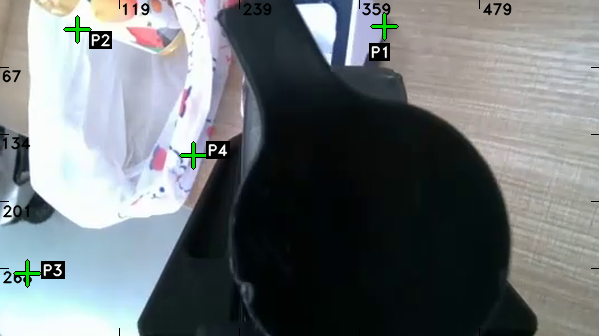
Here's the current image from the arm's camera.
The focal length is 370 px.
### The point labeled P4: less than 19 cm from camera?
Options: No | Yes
No

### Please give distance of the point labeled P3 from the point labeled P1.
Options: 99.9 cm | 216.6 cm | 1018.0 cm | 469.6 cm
216.6 cm

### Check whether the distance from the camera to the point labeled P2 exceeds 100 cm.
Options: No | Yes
No

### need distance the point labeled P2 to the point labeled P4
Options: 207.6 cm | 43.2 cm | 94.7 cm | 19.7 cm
19.7 cm

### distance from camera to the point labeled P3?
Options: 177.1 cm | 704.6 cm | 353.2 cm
177.1 cm

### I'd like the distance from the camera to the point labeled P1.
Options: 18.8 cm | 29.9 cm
29.9 cm

